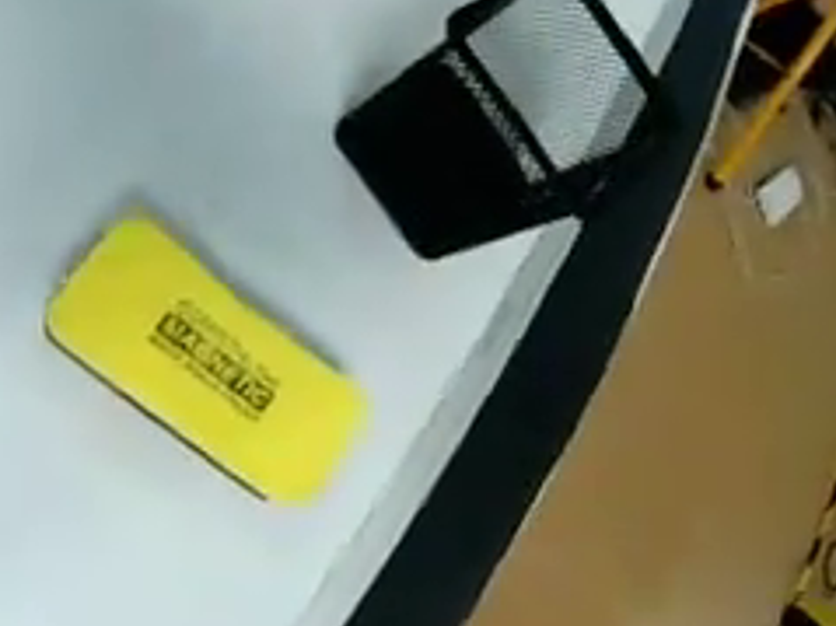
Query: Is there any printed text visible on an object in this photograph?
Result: Yes, there is printed text visible on an object.
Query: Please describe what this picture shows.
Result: The picture shows a yellow magnetic eraser and a black mesh holder on a white surface with a dark edge, beside a brown area in which a few other items are partly visible.
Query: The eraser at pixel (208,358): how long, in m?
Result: 0.113 m.
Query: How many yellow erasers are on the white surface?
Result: One eraser.
